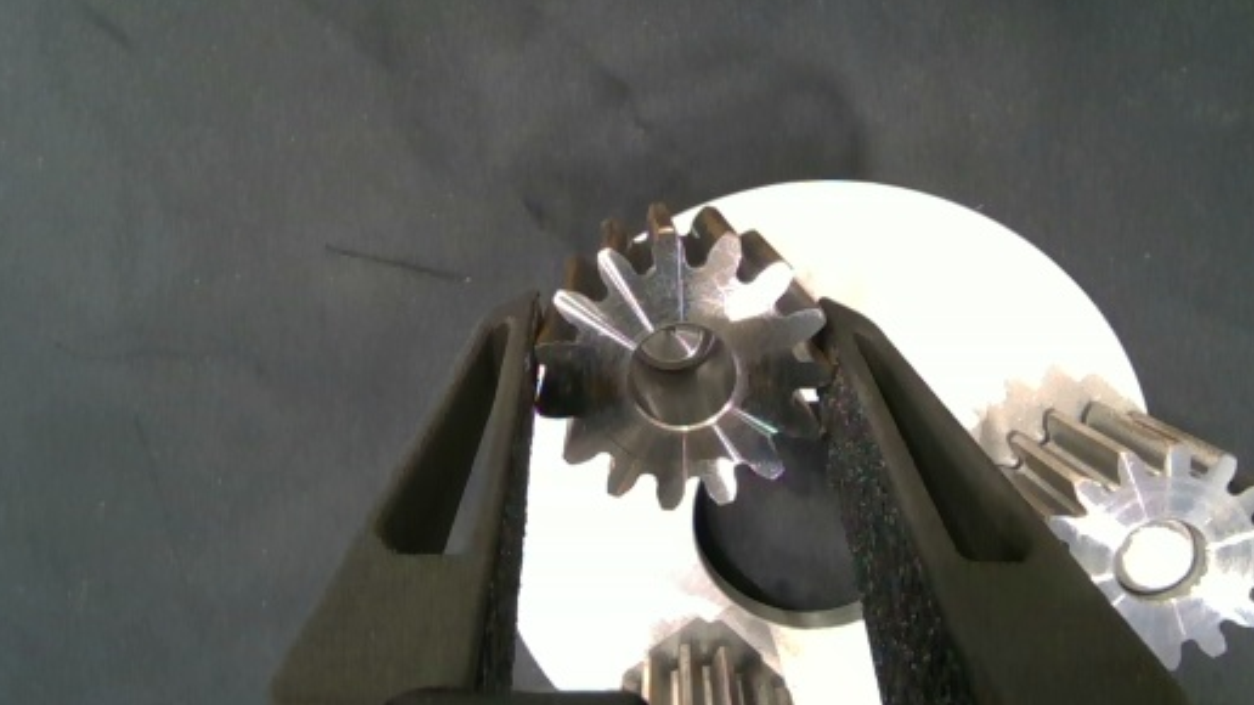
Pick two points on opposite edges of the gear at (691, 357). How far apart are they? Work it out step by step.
True span: about 3.6 cm
Endpoints: (605, 452), (779, 262)
Span in the image = sqrt((779 - 605)^2 + (452 - 262)^2) = 258 px
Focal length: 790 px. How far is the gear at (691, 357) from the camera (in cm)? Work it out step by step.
Distance from the camera = focal length * true span / span in the image = 790 * 3.6 / 258 = 11.0 cm
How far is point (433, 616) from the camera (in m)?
0.070
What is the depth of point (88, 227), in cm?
16.8
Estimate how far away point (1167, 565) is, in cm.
13.5
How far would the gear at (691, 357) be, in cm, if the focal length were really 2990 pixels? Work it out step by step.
Distance from the camera = focal length * true span / span in the image = 2990 * 3.6 / 258 = 41.7 cm
